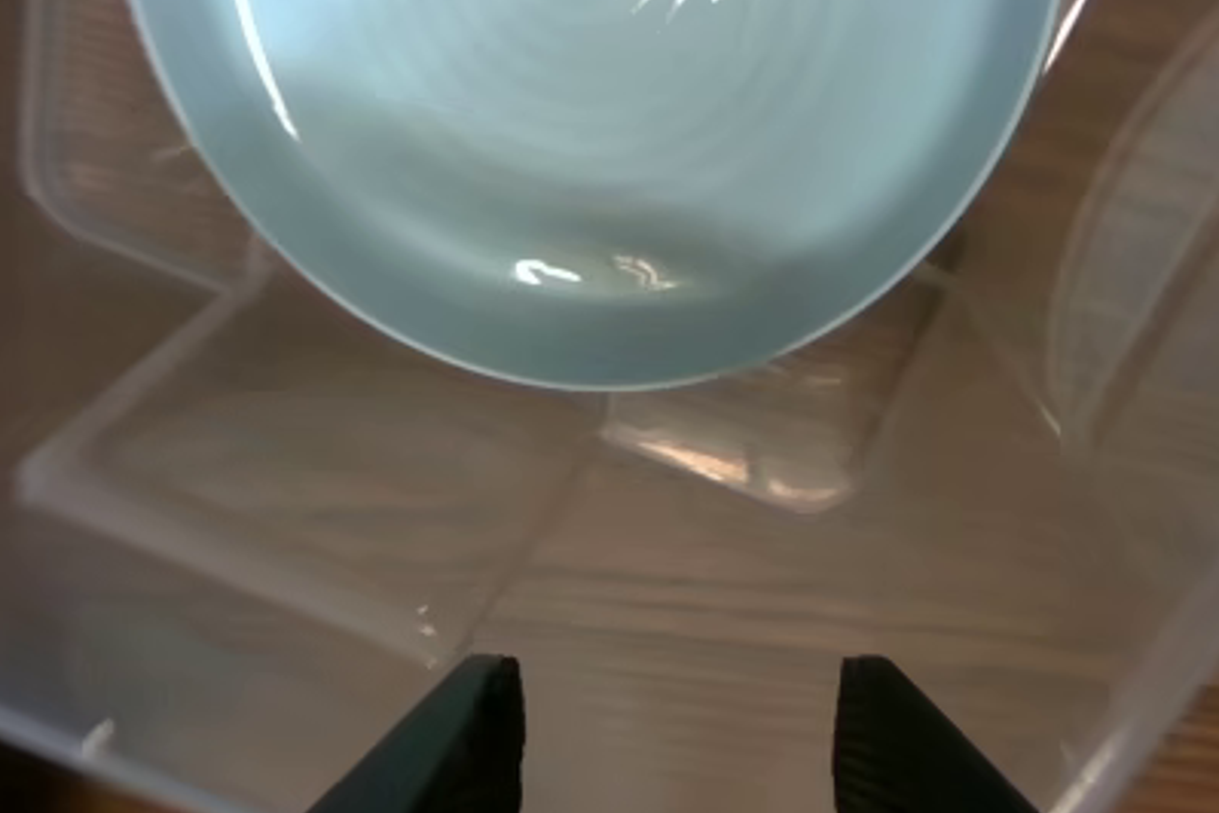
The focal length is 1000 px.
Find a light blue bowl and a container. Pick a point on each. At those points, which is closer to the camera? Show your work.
Light blue bowl: at (597, 53), depth ~ 23.0 cm
Container: at (102, 502), depth ~ 32.7 cm
Compare the depths: 23.0 < 32.7
Closer: light blue bowl
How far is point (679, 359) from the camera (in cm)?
23.4
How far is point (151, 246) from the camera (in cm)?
28.8
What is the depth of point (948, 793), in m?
0.066
